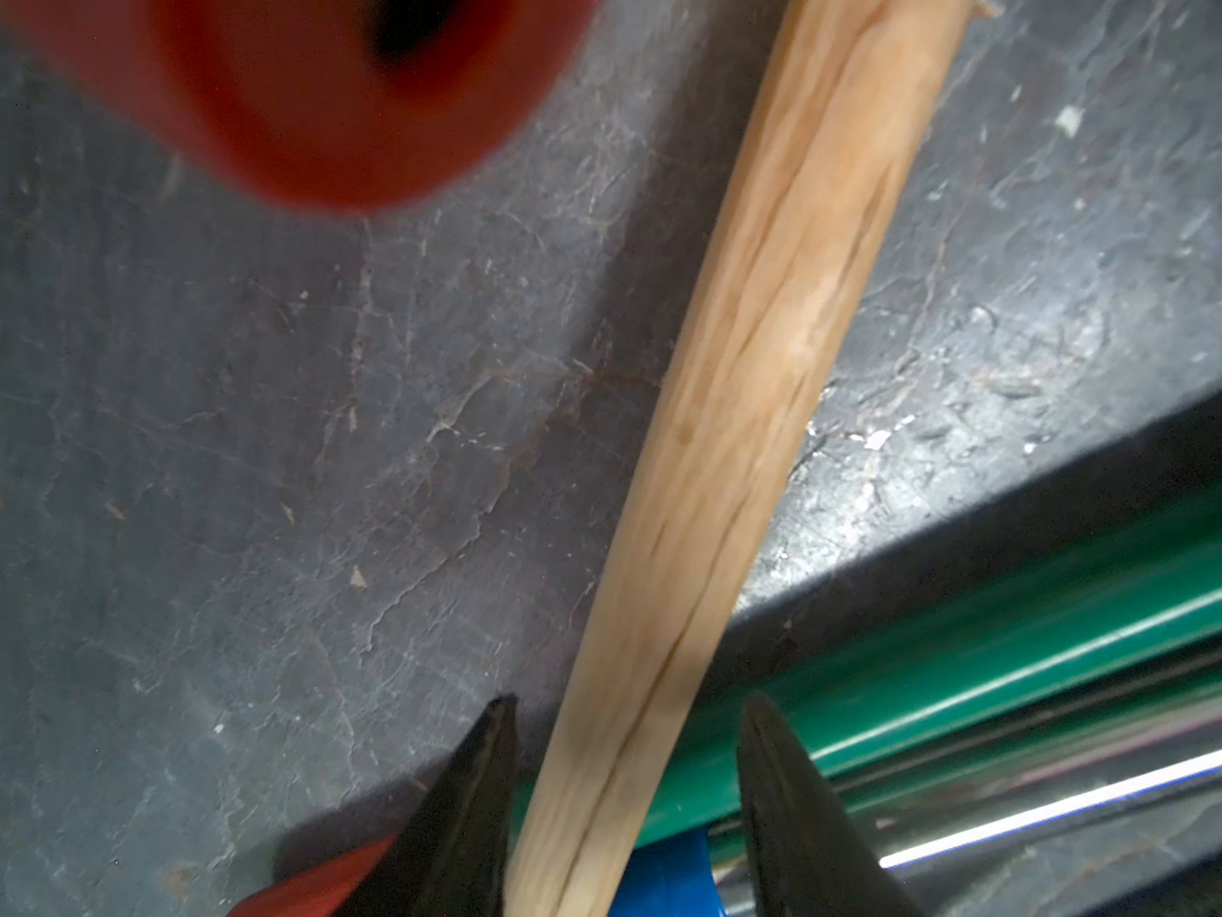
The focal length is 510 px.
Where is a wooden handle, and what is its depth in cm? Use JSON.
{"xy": [859, 59], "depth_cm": 7.1}
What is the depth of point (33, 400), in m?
0.136
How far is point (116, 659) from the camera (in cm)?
15.8
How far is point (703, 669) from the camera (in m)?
0.097
